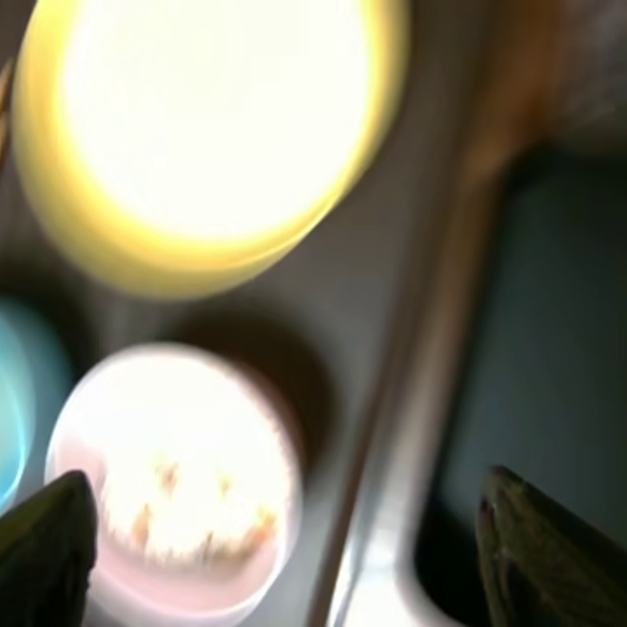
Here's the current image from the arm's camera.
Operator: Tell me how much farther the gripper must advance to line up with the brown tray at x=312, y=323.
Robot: Approx. 16.6 cm.
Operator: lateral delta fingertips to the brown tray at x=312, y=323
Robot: 1.6 cm right.
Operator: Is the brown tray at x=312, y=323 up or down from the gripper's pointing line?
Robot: Down.
